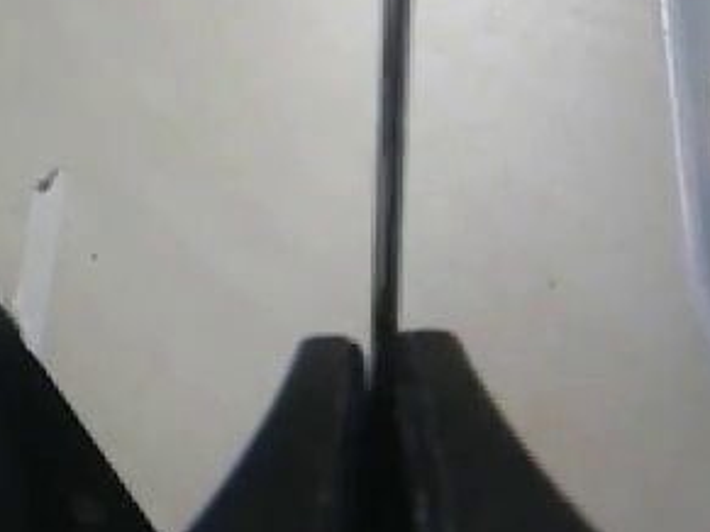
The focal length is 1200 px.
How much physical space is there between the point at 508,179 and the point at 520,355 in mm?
47

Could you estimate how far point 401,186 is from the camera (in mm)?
351

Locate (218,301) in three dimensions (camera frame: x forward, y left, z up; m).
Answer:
(0.391, 0.044, -0.011)

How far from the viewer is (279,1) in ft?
1.31

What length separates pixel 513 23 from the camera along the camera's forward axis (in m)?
0.33

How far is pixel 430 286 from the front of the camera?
1.105 ft

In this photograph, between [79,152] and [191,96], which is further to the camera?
[79,152]

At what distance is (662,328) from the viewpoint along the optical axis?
289 mm

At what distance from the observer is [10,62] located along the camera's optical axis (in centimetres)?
50.3

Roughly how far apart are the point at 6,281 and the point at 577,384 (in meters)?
0.26

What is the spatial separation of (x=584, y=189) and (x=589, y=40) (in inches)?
1.61

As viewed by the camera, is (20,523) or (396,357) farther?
(20,523)

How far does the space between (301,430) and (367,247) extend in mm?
256

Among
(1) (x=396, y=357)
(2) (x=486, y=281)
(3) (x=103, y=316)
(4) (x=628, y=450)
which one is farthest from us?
(3) (x=103, y=316)

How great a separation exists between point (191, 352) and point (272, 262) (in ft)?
0.14

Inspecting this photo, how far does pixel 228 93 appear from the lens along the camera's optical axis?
0.41 metres

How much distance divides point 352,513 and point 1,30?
46.6cm

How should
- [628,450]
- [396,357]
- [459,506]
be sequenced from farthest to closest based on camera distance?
[628,450], [396,357], [459,506]

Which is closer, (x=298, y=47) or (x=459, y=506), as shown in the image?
(x=459, y=506)

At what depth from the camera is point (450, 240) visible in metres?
0.34

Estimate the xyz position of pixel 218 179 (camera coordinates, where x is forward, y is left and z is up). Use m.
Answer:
(0.402, 0.046, 0.029)

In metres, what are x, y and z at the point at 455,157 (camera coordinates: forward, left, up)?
(0.339, -0.028, 0.031)

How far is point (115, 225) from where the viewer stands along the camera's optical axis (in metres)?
0.43
